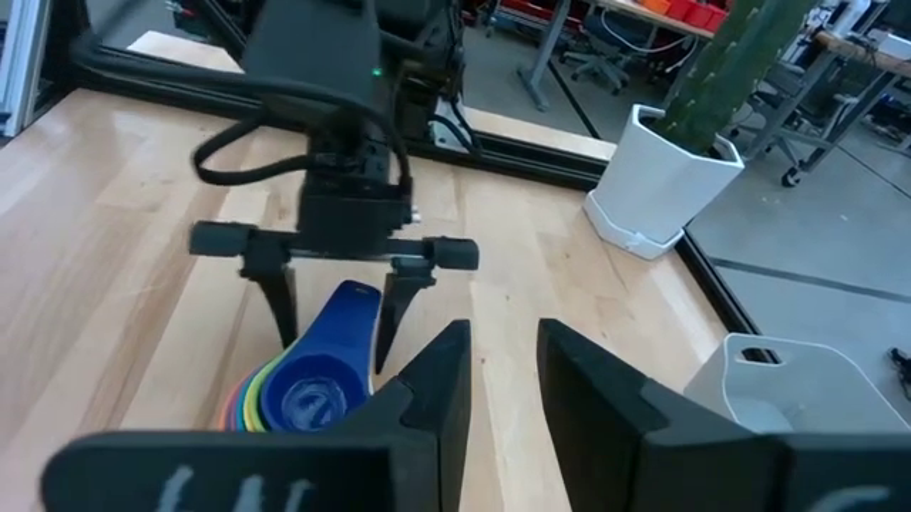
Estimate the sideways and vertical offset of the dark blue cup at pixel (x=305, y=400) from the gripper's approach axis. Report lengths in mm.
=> 91 mm to the left / 99 mm down
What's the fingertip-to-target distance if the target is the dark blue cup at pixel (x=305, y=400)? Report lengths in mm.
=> 171 mm
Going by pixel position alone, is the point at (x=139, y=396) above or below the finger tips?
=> below
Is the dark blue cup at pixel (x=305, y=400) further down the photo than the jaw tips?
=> yes
